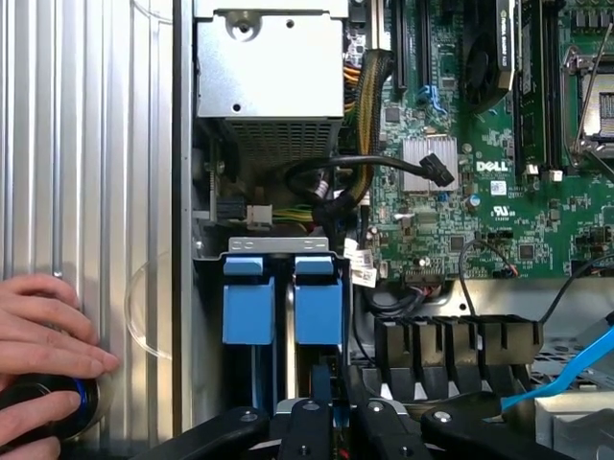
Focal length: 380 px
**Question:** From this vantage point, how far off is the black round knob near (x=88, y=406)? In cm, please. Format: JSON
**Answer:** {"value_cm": 29.6}

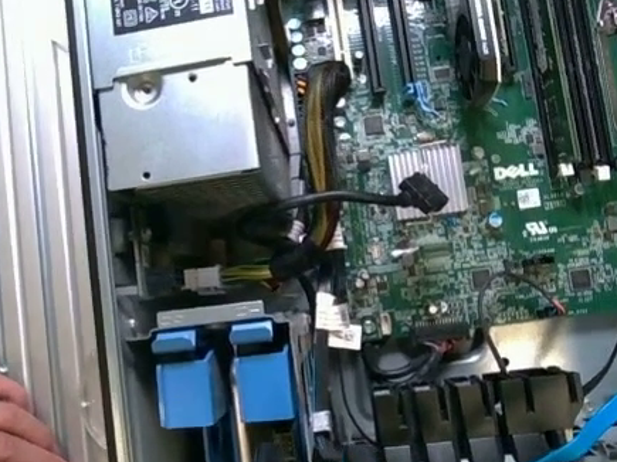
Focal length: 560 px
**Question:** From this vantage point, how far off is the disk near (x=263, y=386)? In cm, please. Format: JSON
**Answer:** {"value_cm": 22.2}

